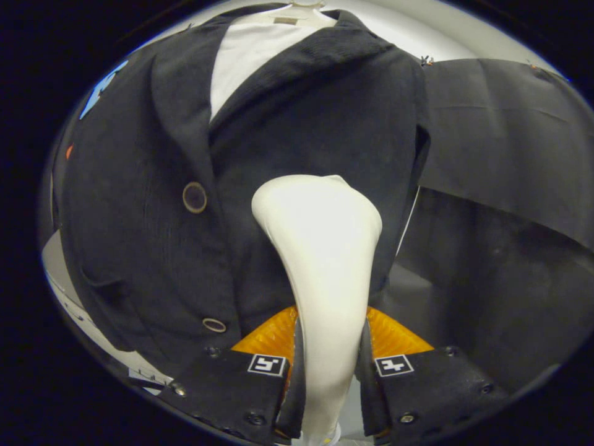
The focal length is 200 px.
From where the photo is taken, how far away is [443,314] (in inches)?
19.77

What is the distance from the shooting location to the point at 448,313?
0.49 meters

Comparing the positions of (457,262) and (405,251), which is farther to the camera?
(405,251)

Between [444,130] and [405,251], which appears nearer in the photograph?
[444,130]

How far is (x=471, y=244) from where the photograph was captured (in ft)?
1.43

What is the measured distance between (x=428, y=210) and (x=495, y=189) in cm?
28.4

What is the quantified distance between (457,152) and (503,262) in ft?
1.36

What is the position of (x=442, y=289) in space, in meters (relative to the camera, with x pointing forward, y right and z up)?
(0.527, 0.497, -0.276)

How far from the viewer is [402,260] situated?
0.69m

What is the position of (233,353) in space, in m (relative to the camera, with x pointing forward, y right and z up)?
(0.067, -0.033, -0.066)

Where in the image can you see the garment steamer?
[321,248]

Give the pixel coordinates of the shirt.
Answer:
(244, 56)

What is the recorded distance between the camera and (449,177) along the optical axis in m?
0.45

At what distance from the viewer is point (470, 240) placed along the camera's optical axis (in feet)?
1.45

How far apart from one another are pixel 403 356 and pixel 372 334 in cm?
3.4

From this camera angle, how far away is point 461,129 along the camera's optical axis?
1.248 feet

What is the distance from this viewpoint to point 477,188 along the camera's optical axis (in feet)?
1.20

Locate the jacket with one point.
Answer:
(305, 124)

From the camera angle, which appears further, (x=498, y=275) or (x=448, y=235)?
(x=448, y=235)

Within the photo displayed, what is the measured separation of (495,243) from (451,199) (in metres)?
0.23
